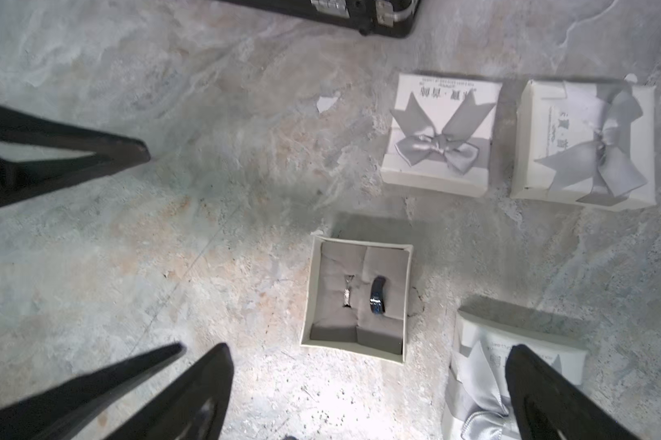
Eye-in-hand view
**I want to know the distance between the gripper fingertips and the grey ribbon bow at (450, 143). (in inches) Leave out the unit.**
5.7

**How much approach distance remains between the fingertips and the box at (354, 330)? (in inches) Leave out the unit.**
3.5

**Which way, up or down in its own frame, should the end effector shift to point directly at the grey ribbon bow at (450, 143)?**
up

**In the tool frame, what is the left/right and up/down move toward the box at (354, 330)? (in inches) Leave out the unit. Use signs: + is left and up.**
[+0.4, -3.6]

